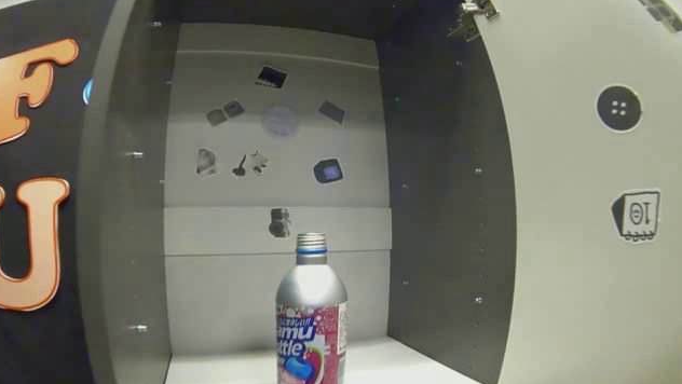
depth at the surface at (546, 355) = 239mm
the surface at (114, 359) vs the stickers at (281, 120) nearer camera = the surface at (114, 359)
the surface at (2, 145) camera range = 482mm
